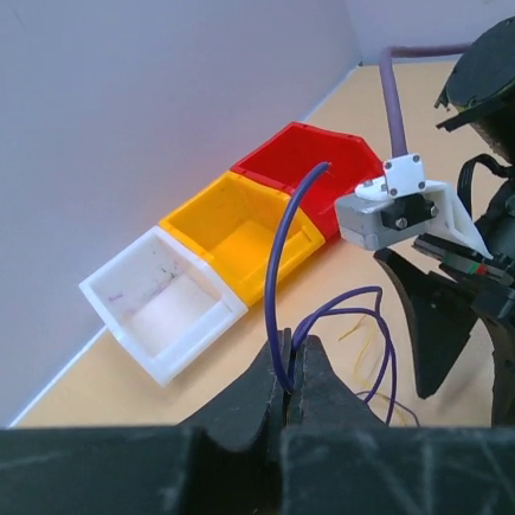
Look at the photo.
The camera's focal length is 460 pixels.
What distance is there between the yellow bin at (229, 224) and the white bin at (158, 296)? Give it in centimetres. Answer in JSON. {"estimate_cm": 13.7}
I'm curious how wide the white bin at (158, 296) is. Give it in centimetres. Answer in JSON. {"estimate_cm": 11.7}
